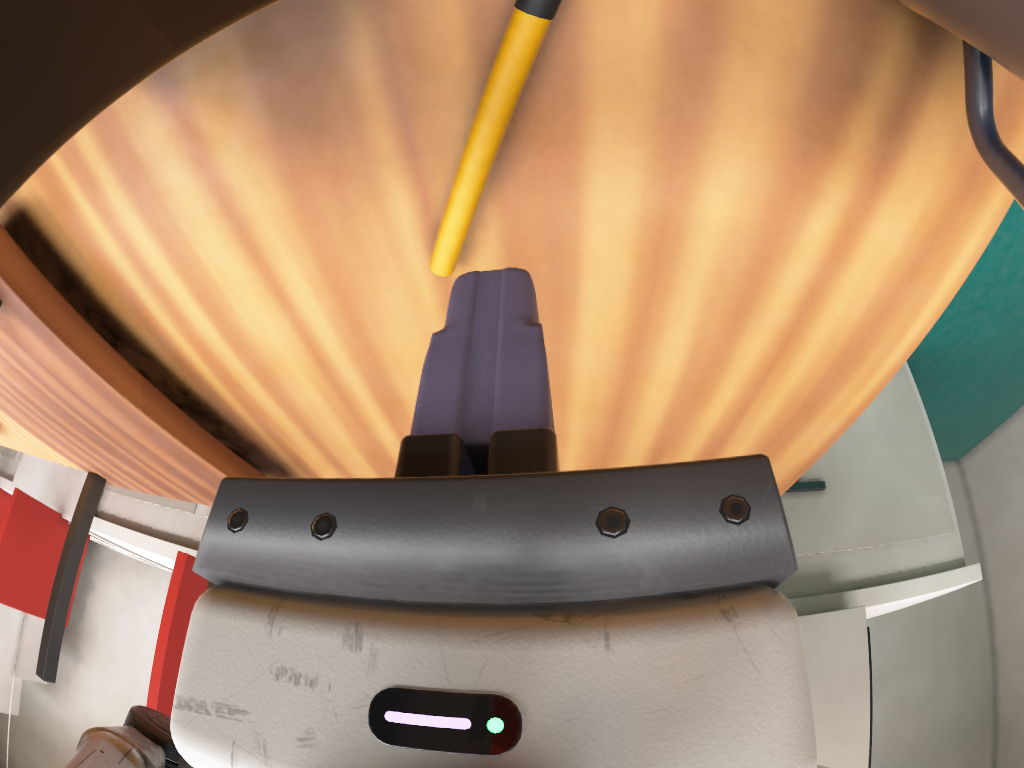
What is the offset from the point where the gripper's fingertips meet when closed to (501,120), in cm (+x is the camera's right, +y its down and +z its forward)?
(-0.1, -7.2, 1.1)

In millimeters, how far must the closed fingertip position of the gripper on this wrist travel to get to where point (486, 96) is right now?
78

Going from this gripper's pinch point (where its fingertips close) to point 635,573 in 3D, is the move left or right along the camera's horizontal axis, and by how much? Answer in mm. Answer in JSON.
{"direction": "right", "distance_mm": 19}

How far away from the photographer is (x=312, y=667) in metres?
0.051

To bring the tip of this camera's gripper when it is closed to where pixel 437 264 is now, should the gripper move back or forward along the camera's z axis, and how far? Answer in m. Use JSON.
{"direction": "forward", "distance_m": 0.070}

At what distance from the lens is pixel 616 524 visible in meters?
0.061

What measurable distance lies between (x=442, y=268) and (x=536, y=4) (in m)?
0.119

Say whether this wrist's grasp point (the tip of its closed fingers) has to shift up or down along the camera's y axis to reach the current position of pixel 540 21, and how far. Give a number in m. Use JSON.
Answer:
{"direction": "up", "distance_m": 0.091}

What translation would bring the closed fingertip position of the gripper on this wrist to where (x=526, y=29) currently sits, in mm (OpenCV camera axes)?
(7, -89, -17)

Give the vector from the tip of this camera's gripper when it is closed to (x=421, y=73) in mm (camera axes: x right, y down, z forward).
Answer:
(-29, -91, 7)

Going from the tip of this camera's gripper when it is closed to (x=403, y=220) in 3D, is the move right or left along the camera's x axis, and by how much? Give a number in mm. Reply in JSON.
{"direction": "left", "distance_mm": 45}

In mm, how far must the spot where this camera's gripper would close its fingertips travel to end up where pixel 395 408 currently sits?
223

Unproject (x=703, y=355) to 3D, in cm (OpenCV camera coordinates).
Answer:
(11.0, -1.6, 25.4)

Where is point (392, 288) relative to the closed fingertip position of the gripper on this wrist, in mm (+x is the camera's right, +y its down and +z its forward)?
(-58, -32, 101)

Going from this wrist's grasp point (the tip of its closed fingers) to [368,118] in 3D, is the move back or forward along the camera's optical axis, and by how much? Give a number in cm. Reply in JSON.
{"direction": "forward", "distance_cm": 2.2}

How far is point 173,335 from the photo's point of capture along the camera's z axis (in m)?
0.279

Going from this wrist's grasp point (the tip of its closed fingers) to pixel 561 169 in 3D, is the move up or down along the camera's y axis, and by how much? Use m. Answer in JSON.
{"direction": "up", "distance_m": 0.066}

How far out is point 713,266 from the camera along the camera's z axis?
19.9 centimetres
